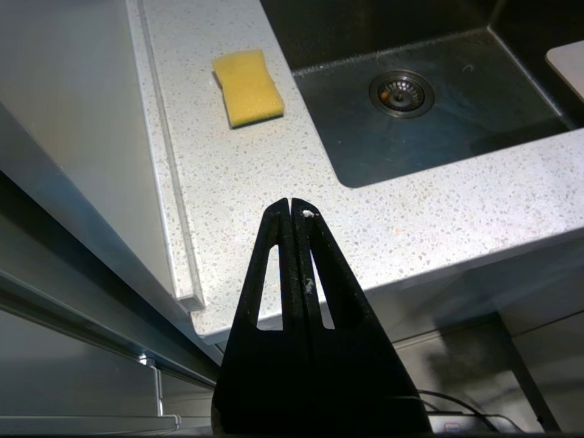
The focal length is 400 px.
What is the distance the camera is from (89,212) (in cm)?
16.6

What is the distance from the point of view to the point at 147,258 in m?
0.234

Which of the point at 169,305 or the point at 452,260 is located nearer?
the point at 169,305

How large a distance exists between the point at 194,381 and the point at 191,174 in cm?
25.8

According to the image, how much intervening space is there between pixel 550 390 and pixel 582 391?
0.110 meters

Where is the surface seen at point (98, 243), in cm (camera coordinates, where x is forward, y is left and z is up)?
(18.7, 9.5, -1.2)

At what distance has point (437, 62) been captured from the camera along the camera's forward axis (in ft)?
2.550

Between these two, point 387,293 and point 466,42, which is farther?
point 466,42

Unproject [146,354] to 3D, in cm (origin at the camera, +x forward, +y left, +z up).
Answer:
(33.2, 12.6, -11.8)

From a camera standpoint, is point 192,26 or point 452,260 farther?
point 192,26

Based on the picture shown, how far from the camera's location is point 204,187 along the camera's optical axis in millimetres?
383

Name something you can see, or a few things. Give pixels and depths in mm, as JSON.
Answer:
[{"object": "sponge", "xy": [247, 87], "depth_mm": 422}]

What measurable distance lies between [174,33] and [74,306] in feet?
1.307

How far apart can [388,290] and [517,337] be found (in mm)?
882

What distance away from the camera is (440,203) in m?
0.395

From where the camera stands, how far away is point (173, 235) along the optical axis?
31.5 centimetres

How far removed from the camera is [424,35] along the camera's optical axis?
798mm

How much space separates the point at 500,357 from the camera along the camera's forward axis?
3.791 feet
